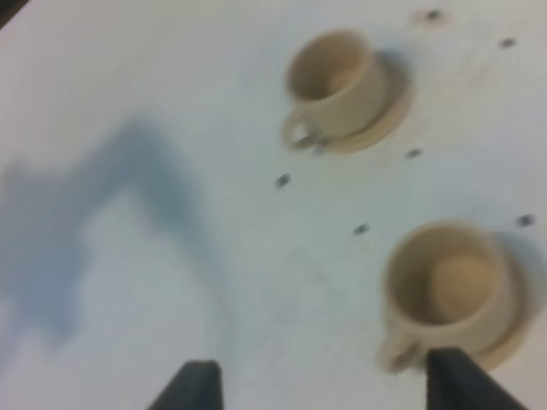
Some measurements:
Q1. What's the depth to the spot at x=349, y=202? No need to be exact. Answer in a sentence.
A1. The camera is 39 cm from the spot at x=349, y=202.

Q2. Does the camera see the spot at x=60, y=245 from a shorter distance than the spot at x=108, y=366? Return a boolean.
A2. false

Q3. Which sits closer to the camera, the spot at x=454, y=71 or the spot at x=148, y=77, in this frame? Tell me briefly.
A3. The spot at x=454, y=71.

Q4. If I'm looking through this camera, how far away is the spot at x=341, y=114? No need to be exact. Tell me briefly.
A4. Looks like 38 cm.

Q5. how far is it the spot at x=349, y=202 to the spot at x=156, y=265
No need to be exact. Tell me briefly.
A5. ~14 cm

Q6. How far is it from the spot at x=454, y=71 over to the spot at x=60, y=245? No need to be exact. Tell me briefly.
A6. Approximately 30 cm.

